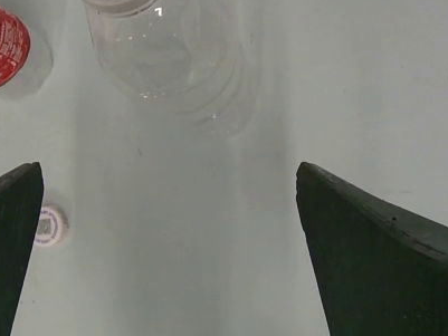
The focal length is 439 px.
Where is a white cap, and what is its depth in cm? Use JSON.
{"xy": [51, 225], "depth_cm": 31.5}
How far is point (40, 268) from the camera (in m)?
0.322
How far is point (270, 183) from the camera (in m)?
0.290
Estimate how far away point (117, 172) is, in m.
0.320
